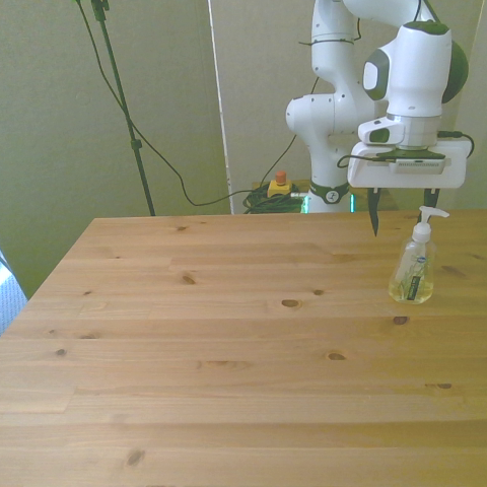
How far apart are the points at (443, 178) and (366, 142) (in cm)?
15.3
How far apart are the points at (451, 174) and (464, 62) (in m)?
0.189
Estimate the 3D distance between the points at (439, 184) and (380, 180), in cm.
10.1
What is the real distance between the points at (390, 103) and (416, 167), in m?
0.116
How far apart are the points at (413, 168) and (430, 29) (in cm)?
21.0
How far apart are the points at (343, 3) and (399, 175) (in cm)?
38.3
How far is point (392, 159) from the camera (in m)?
0.681
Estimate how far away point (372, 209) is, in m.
0.730
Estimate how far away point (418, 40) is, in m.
0.580
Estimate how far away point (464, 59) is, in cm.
67.9
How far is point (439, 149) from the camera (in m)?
0.666
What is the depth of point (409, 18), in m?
0.760
